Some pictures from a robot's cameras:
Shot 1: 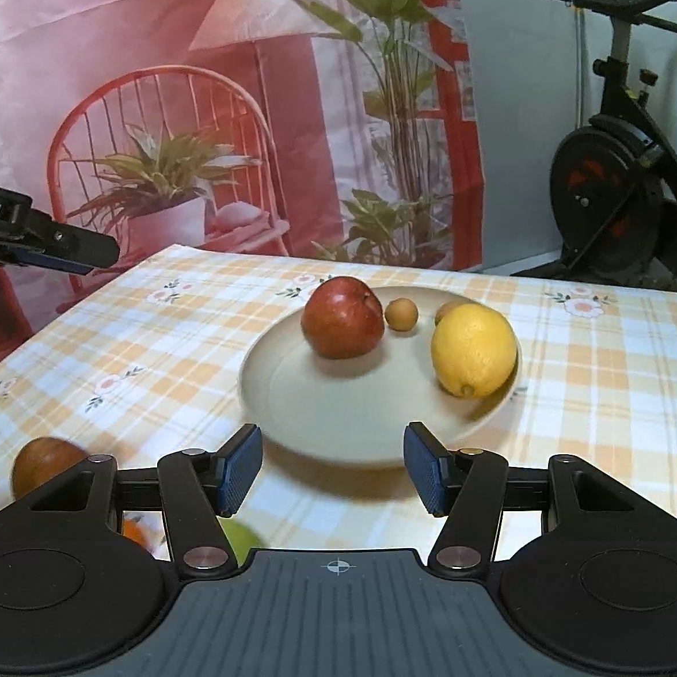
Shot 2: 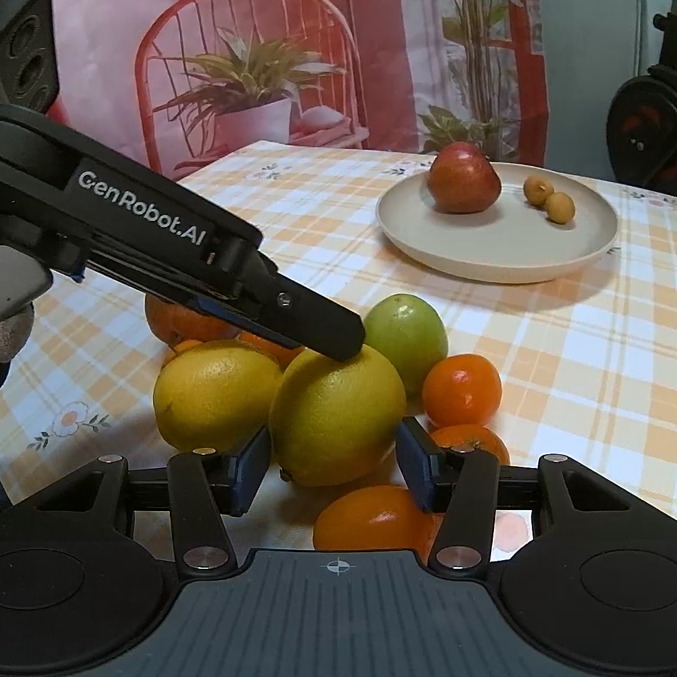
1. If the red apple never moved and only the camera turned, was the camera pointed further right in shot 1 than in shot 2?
Yes
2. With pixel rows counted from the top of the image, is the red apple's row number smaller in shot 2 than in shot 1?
Yes
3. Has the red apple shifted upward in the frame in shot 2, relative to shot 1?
Yes
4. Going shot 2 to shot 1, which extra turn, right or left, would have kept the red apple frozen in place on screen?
Left
